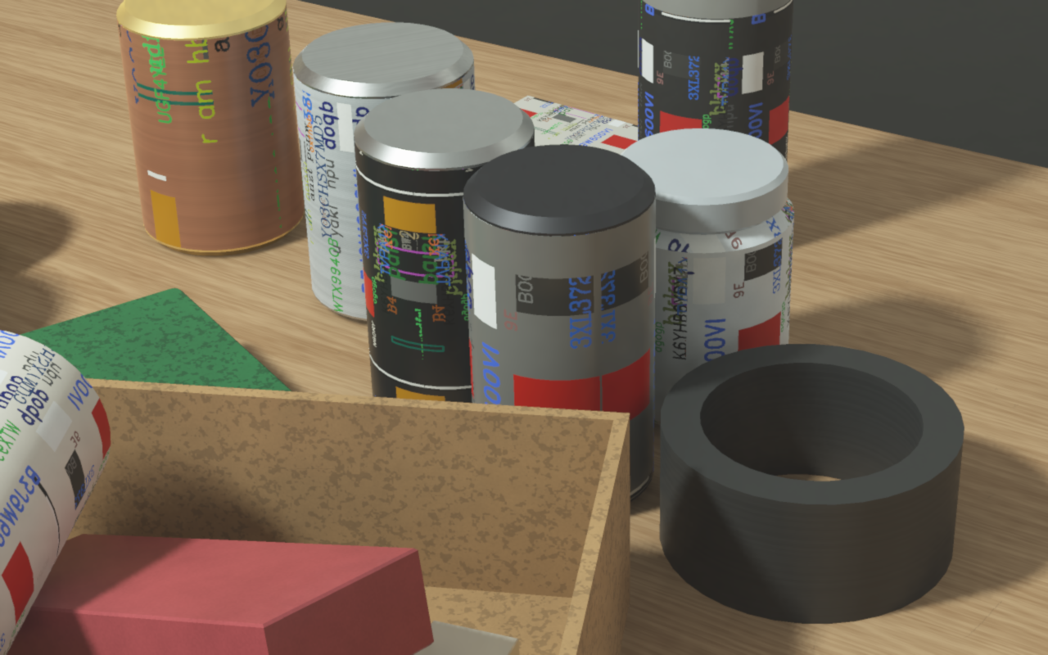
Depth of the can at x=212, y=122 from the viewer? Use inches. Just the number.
35.1

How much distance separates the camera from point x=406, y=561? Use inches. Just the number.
23.6

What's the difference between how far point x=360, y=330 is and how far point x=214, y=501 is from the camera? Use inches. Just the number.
6.5

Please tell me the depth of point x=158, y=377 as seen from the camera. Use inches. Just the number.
30.2

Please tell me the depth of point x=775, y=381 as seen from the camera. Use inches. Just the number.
29.2

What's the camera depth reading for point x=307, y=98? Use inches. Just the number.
32.6

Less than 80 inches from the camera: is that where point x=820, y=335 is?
Yes.

